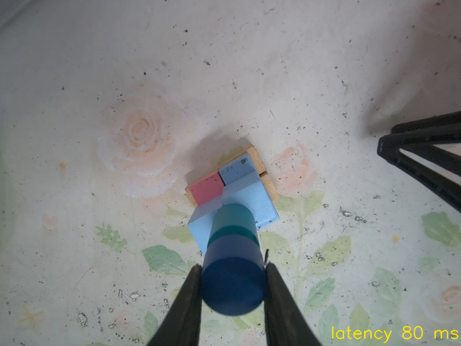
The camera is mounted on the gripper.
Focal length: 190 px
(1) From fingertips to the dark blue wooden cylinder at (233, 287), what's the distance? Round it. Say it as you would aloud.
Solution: one centimetre
